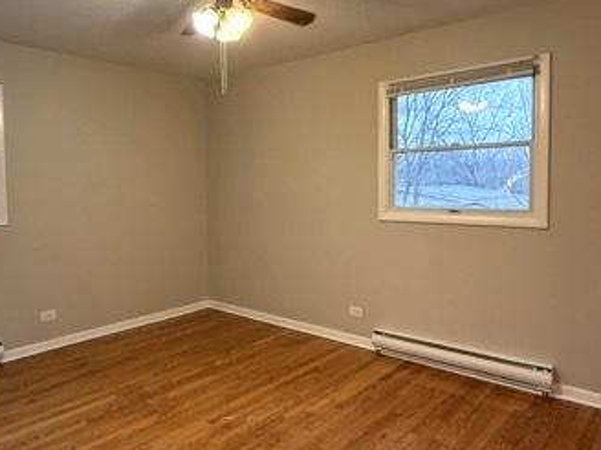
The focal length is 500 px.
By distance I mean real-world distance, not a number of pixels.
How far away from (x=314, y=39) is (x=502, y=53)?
1323mm

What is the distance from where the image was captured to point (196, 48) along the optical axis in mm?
3849

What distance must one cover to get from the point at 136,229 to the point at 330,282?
6.03 ft

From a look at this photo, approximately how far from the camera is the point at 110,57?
4021 mm

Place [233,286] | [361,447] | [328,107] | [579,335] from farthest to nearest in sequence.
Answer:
[233,286], [328,107], [579,335], [361,447]

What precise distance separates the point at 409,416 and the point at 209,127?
3344mm

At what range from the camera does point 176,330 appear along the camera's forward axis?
4.45 meters

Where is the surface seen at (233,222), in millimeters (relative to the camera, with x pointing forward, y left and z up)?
(4927, 688, 35)

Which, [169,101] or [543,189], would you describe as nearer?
[543,189]

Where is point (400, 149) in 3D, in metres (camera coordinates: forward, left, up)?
(3.83, -0.74, 0.59)

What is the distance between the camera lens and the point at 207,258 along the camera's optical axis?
5.17 m

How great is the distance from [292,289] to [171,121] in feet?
6.49

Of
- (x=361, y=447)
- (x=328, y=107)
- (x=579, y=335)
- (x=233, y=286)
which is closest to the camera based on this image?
(x=361, y=447)

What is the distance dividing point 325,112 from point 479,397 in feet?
7.89

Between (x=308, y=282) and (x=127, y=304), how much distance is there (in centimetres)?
166

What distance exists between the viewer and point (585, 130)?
9.91 ft

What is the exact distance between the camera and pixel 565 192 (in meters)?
3.12

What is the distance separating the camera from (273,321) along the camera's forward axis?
468cm

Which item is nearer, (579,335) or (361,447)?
(361,447)

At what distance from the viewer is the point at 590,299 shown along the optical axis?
10.1 feet

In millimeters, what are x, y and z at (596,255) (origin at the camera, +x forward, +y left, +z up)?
(3042, -1708, -169)

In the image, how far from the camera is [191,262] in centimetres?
502

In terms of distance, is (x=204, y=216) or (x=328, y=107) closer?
(x=328, y=107)
